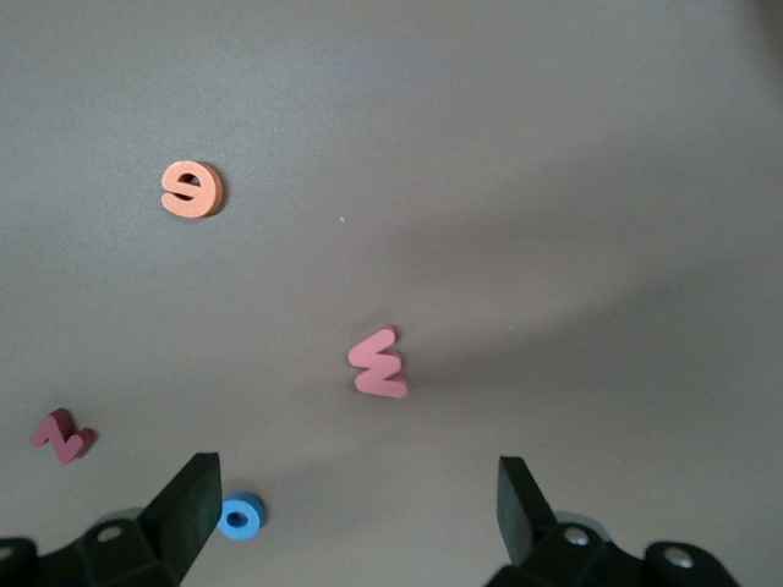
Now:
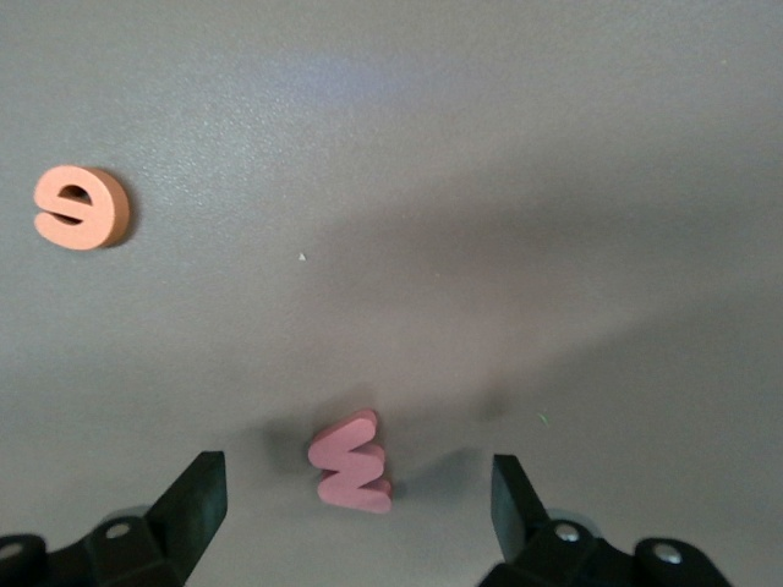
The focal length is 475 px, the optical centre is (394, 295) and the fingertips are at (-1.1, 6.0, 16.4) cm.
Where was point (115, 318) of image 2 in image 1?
[212, 267]
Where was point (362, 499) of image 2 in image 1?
[386, 388]
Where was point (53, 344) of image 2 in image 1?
[168, 287]
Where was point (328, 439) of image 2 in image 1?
[362, 345]
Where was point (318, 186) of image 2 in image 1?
[352, 170]
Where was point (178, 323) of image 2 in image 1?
[255, 268]
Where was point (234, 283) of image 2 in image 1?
[294, 238]
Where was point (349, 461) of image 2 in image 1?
[376, 360]
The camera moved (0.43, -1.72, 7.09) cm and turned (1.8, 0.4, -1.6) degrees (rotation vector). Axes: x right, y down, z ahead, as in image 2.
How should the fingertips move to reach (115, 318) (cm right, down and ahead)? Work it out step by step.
Match in image 1: (212, 267)
Lens distortion: small
Corrected for the turn = (212, 267) rotated by (-1.8, -0.4, 1.6) degrees = (209, 277)
Disparity in x = 209 − 115 = 94 px
Pixels from centre = 209 − 394 = -185 px
Depth = (focal length × move right − pixels from centre × move ahead) ÷ disparity = (475 × 0.43 − (-185) × 7.09) ÷ 94 = (204.25 − (-1311.65)) ÷ 94 = 1515.9 ÷ 94 = 16.1 cm
Right of the camera = (x − centre x) × depth ÷ focal length = (115 − 394) × 16.1 ÷ 475 = -9.5 cm
Down from the camera = (y − centre y) × depth ÷ focal length = (318 − 295) × 16.1 ÷ 475 = 0.8 cm
Offset = (right, down, depth) − fingertips = (-9.5, 0.8, 16.1) − (-1.1, 6.0, 16.4) = (-8.4, -5.2, -0.3) cm
Between the fingers? no
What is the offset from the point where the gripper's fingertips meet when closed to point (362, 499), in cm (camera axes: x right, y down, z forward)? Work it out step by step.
Match in image 1: (386, 388)
Lens distortion: small
Corrected for the turn = (386, 388) rotated by (-1.8, -0.4, 1.6) degrees = (380, 403)
Disparity in y = 403 − 499 = -96 px
Pixels from centre = 403 − 295 = 108 px
Depth = (focal length × move down − pixels from centre × move ahead) ÷ disparity = (475 × (-1.72) − 108 × 7.09) ÷ (-96) = (-817 − 765.72) ÷ (-96) = -1582.72 ÷ (-96) = 16.5 cm
Right of the camera = (x − centre x) × depth ÷ focal length = (362 − 394) × 16.5 ÷ 475 = -1.1 cm
Down from the camera = (y − centre y) × depth ÷ focal length = (499 − 295) × 16.5 ÷ 475 = 7.1 cm
Offset = (right, down, depth) − fingertips = (-1.1, 7.1, 16.5) − (-1.1, 6.0, 16.4) = (0.0, 1.1, 0.1) cm
Between the fingers? maybe
